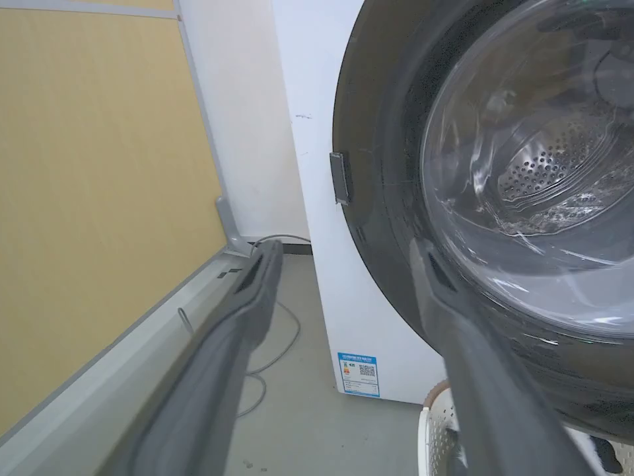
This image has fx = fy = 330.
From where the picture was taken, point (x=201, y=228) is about 106.6 centimeters away.
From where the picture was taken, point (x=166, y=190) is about 92.6 centimeters away.
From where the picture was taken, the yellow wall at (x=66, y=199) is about 69.5 centimeters away.
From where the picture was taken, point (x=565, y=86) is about 30.8 centimeters away.
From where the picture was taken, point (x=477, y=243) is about 41.3 centimeters away.
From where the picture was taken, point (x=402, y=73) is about 30.6 centimeters away.
